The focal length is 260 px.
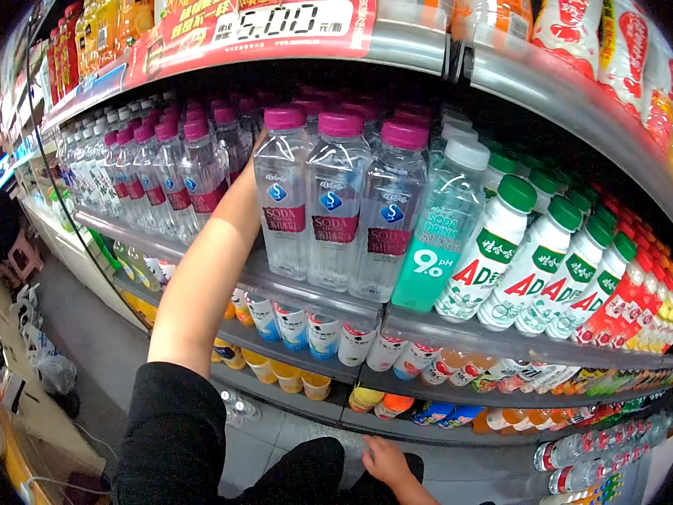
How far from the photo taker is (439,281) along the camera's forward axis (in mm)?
275

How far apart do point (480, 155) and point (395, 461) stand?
55.9 centimetres

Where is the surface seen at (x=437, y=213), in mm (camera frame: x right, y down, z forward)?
(89, -35, 215)

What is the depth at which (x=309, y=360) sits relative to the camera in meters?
0.564

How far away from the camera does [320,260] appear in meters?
0.326

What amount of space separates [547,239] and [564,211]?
0.035 m

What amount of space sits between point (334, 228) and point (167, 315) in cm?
20.3

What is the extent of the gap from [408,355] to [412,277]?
10.49 inches

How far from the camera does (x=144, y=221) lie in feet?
1.232

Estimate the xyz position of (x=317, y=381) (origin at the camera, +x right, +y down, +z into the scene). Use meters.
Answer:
(-0.053, 0.352, 0.647)

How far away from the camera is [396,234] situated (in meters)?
0.245

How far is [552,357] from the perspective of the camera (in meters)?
0.276

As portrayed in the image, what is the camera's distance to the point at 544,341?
11.33 inches

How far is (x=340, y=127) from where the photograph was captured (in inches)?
7.92

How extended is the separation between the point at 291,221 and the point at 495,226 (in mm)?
206

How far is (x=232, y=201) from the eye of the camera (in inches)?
10.86

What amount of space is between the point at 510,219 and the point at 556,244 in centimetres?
6.7

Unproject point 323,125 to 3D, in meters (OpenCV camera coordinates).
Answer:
(-0.011, -0.108, 0.203)

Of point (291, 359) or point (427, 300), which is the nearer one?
point (427, 300)
